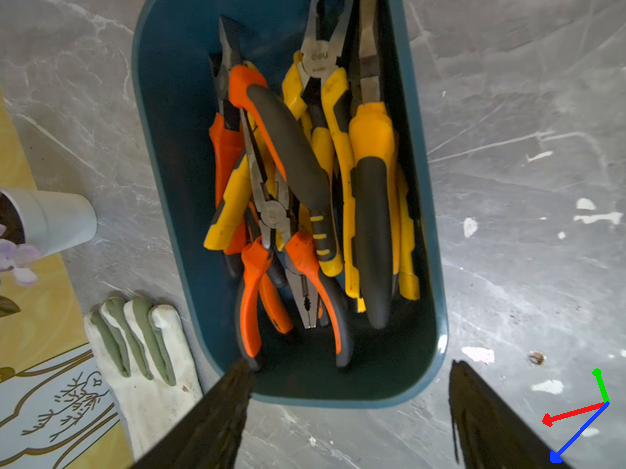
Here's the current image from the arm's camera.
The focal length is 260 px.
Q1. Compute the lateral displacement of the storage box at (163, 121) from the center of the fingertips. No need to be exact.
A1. 119 millimeters left

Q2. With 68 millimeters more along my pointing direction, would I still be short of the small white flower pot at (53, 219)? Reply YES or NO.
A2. YES

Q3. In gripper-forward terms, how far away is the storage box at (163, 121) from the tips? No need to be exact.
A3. 119 millimeters

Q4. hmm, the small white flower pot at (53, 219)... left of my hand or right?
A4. Left

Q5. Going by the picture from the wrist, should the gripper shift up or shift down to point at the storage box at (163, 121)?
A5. Up

